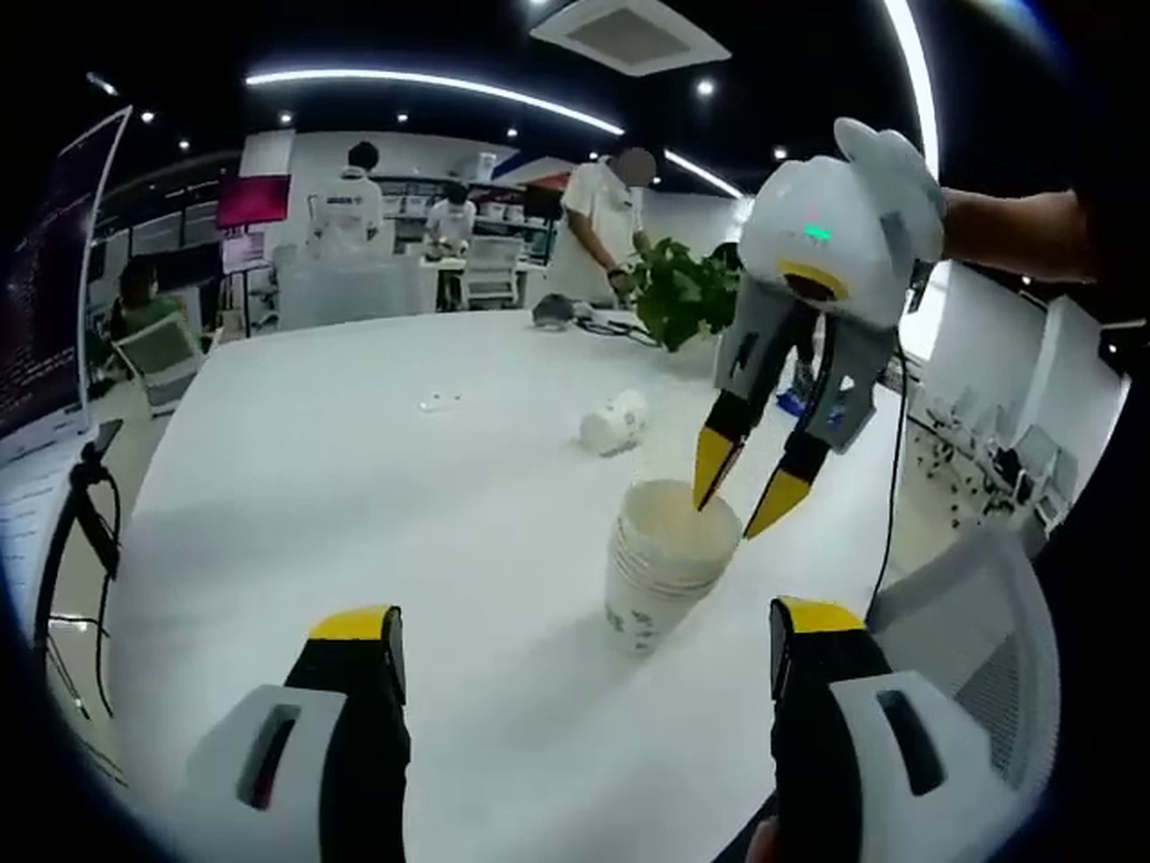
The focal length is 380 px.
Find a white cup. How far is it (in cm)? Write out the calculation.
Location: (617, 427)
Endpoints: (581, 442), (647, 409)
Span in the image = √((647 - 581)² + (442 - 409)²) = 74 px
Real span ≈ 9.7 cm
Distance from the camera = focal length · real span / span in the image = 380 · 9.7 / 74 = 49.8 cm
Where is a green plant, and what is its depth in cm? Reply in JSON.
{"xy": [685, 295], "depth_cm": 74.9}
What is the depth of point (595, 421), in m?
0.481
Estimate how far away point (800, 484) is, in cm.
17.0
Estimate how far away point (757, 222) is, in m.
0.116
